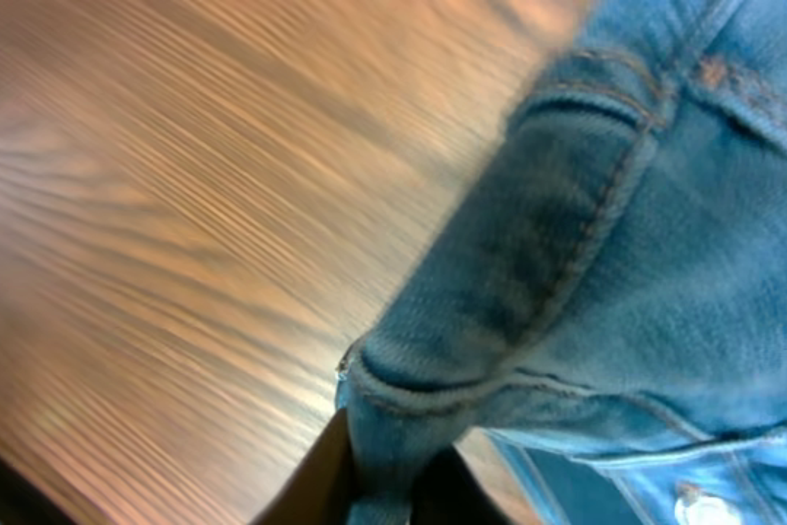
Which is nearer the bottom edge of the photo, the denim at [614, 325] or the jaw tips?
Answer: The jaw tips.
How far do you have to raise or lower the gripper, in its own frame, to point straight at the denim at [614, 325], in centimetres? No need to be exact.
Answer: Down: 3 centimetres.
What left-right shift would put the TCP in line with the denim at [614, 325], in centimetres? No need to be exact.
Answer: Right: 9 centimetres.
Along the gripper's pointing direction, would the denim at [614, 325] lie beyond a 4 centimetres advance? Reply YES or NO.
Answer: YES.
